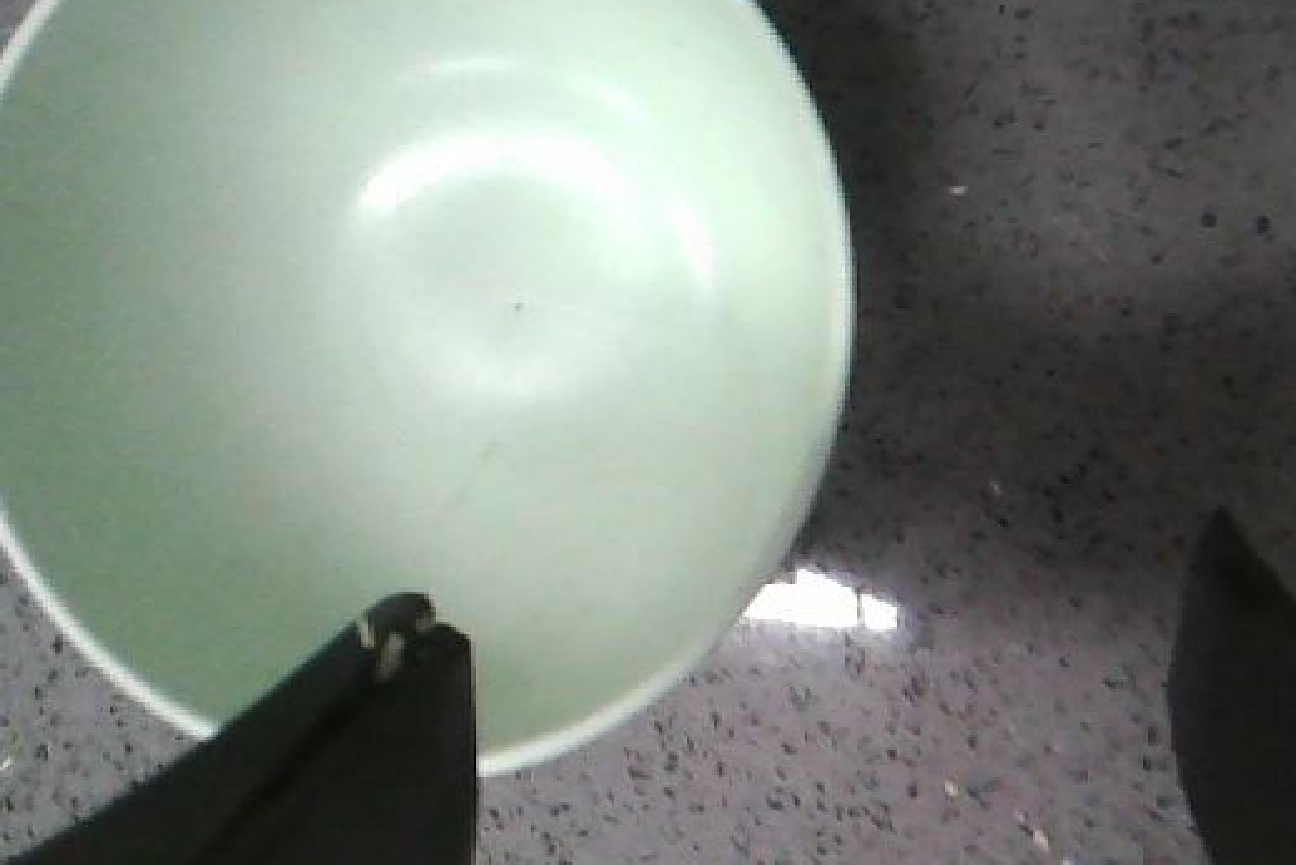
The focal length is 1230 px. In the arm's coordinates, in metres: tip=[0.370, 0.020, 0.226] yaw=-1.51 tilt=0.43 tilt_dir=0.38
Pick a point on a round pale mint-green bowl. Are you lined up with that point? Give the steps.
Round pale mint-green bowl: at (422, 226)
Spot straight below the gripper: (903, 542)
Gap right in the image ≈ -0.088 m
Gap up in the image ≈ 0.060 m
Image right, in the arm's axes = (cos(yaw), sin(yaw)) = (cos(-1.51), sin(-1.51)) = (0.061, -0.998)
Image up, in the arm's axes = (-sin(yaw), cos(yaw)) = (0.998, 0.061)
Move = gap right · image right + gap up · image up = -0.088 · (0.061, -0.998) + 0.060 · (0.998, 0.061) = (0.055, 0.091) m
New position = tip + move = (0.370, 0.020) + (0.055, 0.091) = (0.425, 0.111) m
Distance to move = √(0.055² + 0.091²) = 0.106 m
Lined up (within 0.02 m)? 0.106 ≥ 0.02, so no
